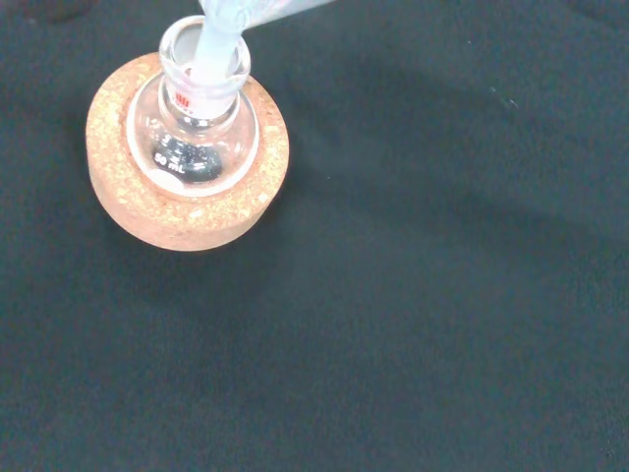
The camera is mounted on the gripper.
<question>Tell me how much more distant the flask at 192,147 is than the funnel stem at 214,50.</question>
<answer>43 mm</answer>
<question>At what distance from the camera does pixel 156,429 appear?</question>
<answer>229 mm</answer>
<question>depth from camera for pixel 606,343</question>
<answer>304 mm</answer>
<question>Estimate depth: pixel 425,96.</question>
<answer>315 mm</answer>
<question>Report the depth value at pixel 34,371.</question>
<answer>222 mm</answer>
